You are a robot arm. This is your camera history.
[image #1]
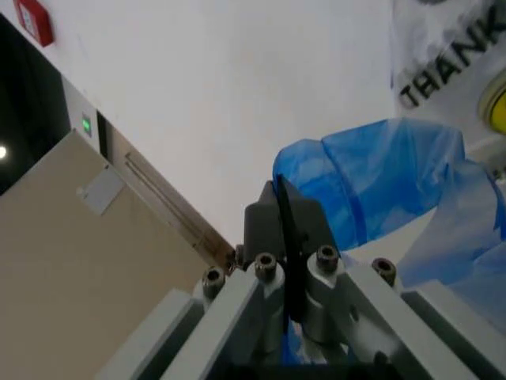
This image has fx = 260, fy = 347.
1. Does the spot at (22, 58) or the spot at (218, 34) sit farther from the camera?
the spot at (22, 58)
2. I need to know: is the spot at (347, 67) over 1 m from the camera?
no
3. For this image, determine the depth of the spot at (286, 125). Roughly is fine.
0.5 m
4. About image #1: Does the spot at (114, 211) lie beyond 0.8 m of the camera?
yes
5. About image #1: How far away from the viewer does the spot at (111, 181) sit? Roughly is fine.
2.0 m
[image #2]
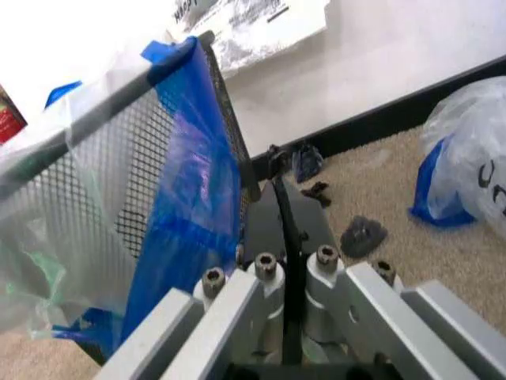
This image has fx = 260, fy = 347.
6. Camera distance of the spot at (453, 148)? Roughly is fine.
0.3 m
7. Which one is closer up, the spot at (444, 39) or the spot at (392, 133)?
the spot at (444, 39)
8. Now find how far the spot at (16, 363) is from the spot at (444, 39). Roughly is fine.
1.0 m
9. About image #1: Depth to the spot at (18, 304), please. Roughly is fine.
1.5 m
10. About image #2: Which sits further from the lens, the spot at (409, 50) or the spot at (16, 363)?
the spot at (16, 363)
